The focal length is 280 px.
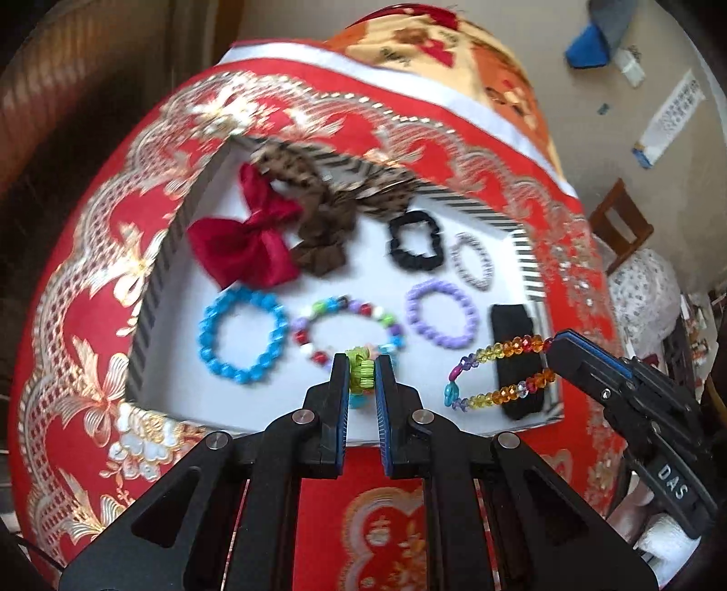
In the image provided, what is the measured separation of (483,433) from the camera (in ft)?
0.647

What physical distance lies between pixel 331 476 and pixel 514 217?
0.419 meters

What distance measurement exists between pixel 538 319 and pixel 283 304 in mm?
245

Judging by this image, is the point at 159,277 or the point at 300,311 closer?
the point at 159,277

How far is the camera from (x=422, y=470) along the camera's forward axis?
65 millimetres

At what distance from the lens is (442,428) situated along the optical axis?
7.3 centimetres

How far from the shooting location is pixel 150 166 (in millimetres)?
199

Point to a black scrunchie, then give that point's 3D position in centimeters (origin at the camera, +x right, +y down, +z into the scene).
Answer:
(416, 241), at (5.4, -5.3, 25.9)

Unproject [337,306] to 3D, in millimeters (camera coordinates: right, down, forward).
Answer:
(-16, 6, 198)

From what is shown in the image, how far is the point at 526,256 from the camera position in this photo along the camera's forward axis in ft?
0.904

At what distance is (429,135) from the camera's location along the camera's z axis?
322mm

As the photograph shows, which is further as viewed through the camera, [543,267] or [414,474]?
[543,267]

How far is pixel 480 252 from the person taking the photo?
0.286 metres

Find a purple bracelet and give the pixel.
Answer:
(442, 314)

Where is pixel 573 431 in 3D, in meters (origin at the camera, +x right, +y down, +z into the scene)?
(0.262, 0.163, 0.240)

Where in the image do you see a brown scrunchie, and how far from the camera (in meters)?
(323, 237), 0.199 meters

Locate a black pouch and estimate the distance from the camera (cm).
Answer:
(513,323), 22.9 cm

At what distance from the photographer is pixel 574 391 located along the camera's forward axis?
0.870ft

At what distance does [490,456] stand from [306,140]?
1.056ft

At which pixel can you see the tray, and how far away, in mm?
(157, 277), 138 mm

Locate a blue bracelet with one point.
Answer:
[243, 334]

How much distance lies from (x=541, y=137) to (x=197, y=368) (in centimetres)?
68.8

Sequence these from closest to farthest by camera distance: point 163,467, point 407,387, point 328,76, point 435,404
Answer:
point 407,387 < point 163,467 < point 435,404 < point 328,76
